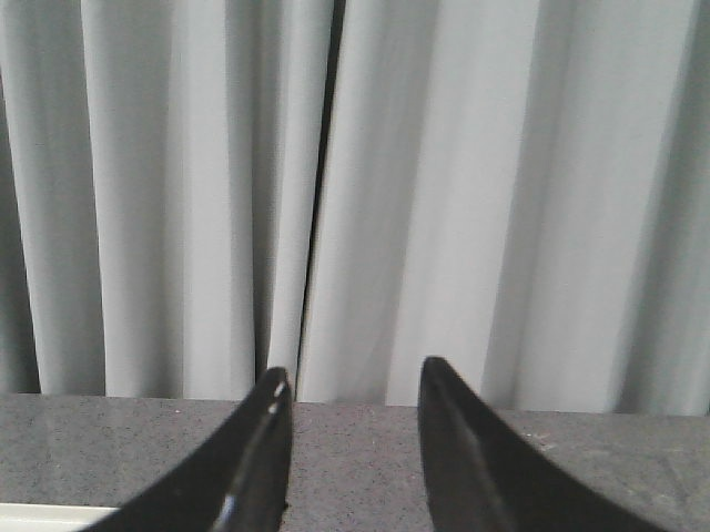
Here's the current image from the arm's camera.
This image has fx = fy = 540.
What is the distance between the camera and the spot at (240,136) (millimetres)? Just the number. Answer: 601
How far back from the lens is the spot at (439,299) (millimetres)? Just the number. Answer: 688
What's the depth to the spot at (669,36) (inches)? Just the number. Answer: 22.9
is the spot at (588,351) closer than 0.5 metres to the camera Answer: Nope.
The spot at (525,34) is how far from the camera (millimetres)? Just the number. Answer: 578
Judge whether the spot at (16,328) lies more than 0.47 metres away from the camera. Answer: Yep.
